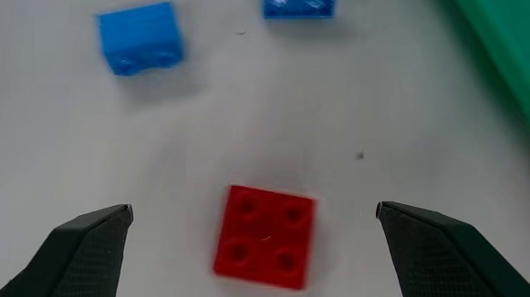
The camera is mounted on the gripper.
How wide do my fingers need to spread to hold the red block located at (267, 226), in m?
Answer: 0.029 m.
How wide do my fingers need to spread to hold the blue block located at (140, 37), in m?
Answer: 0.030 m.
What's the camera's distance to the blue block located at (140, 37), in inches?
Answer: 5.5 in.
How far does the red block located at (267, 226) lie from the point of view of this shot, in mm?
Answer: 120 mm.
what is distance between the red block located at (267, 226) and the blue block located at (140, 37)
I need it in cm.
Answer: 8.8 cm.
